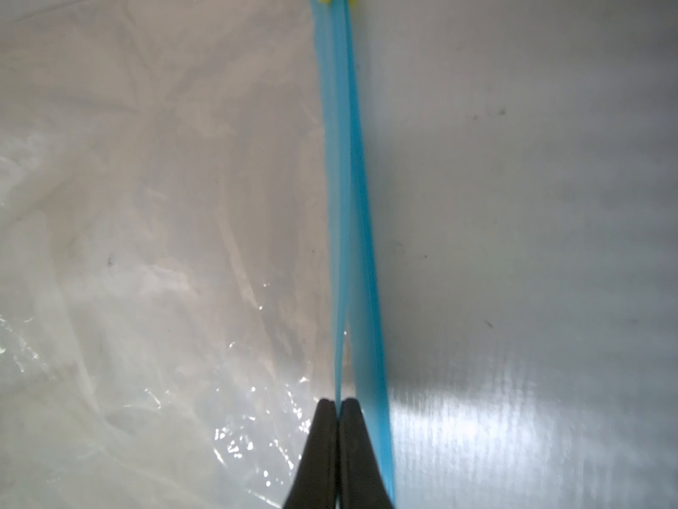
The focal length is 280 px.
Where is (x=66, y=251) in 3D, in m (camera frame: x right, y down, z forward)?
(-0.135, -0.001, 0.139)

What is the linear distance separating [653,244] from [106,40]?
203mm

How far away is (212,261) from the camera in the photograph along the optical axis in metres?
0.118

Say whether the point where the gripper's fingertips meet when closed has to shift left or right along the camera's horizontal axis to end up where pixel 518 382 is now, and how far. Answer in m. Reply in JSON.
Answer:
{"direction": "right", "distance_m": 0.060}

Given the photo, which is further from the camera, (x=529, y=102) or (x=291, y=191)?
(x=291, y=191)

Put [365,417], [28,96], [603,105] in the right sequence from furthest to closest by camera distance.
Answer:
[28,96] > [365,417] > [603,105]

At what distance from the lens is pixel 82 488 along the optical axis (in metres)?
0.164

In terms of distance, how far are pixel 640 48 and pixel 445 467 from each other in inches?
5.22

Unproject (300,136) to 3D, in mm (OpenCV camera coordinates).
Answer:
(-14, -39, 100)

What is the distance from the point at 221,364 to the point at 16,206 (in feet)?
0.442

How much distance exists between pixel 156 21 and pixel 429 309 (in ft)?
0.474

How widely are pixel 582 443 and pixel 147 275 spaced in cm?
17.6

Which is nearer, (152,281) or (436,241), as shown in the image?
(436,241)

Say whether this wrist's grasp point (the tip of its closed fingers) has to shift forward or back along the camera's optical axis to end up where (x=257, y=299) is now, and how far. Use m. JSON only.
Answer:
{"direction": "forward", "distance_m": 0.020}

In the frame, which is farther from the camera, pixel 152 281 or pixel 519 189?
pixel 152 281

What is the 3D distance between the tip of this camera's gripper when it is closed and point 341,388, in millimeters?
16

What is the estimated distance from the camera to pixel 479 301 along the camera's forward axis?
0.093m

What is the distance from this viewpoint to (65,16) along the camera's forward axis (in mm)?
120

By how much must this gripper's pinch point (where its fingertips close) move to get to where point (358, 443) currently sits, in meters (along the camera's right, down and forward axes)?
(0.006, -0.005, -0.021)

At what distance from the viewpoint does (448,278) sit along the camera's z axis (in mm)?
94

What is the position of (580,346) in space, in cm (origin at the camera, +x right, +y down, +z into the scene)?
(7.4, 2.6, 8.7)

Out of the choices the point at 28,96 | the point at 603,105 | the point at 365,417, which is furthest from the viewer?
the point at 28,96

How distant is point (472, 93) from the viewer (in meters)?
0.085

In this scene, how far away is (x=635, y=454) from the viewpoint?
87 mm

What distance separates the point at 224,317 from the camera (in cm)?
12.0

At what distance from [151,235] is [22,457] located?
0.179 m

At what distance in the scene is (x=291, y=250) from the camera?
10.8 centimetres
